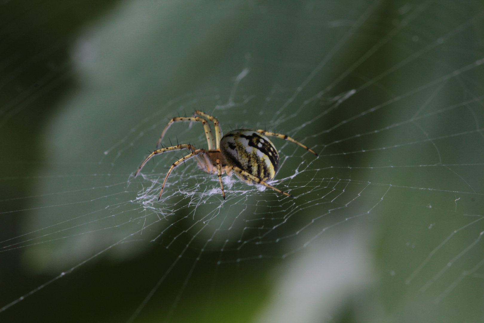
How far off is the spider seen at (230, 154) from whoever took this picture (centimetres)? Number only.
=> 3.0
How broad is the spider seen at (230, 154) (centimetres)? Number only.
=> 0.6
